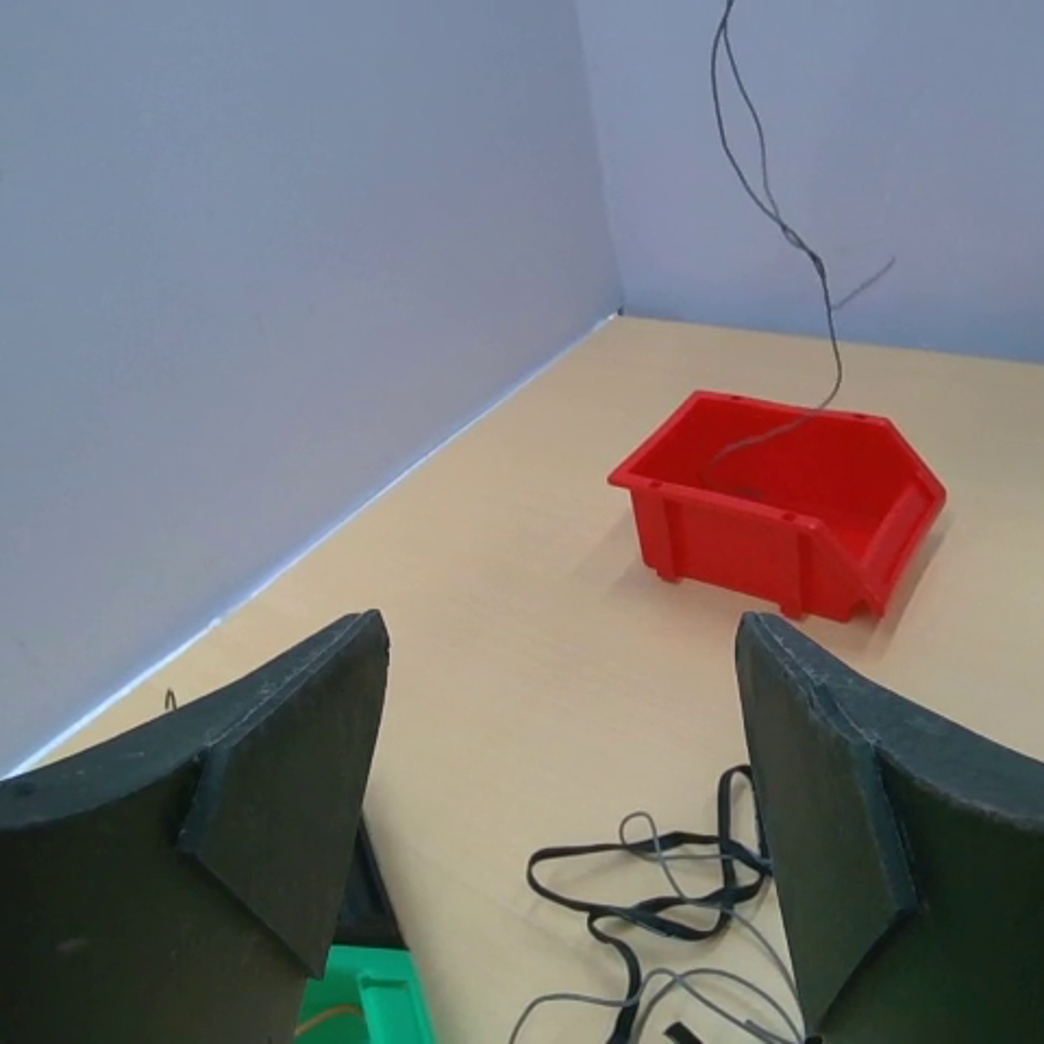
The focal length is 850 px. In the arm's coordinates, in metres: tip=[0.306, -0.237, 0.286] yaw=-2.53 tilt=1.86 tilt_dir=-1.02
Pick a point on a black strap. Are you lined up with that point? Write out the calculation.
Black strap: at (647, 914)
Spot straight below the gripper: below the image
Error right in the image ≈ -0.024 m
Error up in the image ≈ 0.108 m
Image right, in the arm's axes = (cos(yaw), sin(yaw)) = (cos(-2.53), sin(-2.53)) = (-0.819, -0.574)
Image up, in the arm's axes = (-sin(yaw), cos(yaw)) = (0.574, -0.819)
Move = error right × image right + error up × image up = -0.024 × (-0.819, -0.574) + 0.108 × (0.574, -0.819) = (0.082, -0.075) m
New position = tip + move = (0.306, -0.237) + (0.082, -0.075) = (0.388, -0.312) m
Length of the move = √(0.082² + (-0.075)²) = 0.111 m
Lined up (within 0.02 m)? 0.111 ≥ 0.02, so no
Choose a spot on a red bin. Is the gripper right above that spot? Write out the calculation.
Red bin: at (808, 520)
Spot straight below the gripper: below the image
Error right in the image ≈ 0.090 m
Error up in the image ≈ 0.281 m
Image right, in the arm's axes = (cos(yaw), sin(yaw)) = (cos(-2.53), sin(-2.53)) = (-0.819, -0.574)
Image up, in the arm's axes = (-sin(yaw), cos(yaw)) = (0.574, -0.819)
Move = error right × image right + error up × image up = 0.090 × (-0.819, -0.574) + 0.281 × (0.574, -0.819) = (0.088, -0.282) m
New position = tip + move = (0.306, -0.237) + (0.088, -0.282) = (0.394, -0.519) m
Length of the move = √(0.088² + (-0.282)²) = 0.295 m
Lined up (within 0.02 m)? 0.295 ≥ 0.02, so no
